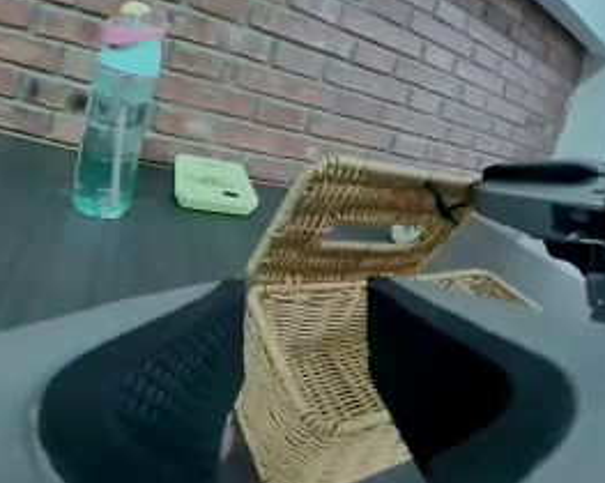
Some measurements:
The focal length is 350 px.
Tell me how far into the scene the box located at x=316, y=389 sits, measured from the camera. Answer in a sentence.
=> The camera is separated from the box located at x=316, y=389 by 32.8 centimetres.
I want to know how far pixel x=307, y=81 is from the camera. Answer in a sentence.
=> The photo places pixel x=307, y=81 at a depth of 64.8 centimetres.
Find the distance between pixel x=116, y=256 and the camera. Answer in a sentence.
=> Seen from the camera, pixel x=116, y=256 lies at a depth of 38.8 centimetres.
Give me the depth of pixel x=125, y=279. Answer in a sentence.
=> Pixel x=125, y=279 appears at a camera distance of 36.4 centimetres.
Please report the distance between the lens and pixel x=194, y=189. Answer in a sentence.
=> Pixel x=194, y=189 is at a depth of 52.9 centimetres.
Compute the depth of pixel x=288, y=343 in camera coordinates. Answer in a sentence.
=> Along the camera's viewing axis, pixel x=288, y=343 is 33.2 centimetres out.
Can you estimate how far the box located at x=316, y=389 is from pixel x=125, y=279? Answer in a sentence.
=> The direct distance between pixel x=125, y=279 and the box located at x=316, y=389 works out to 21.7 centimetres.
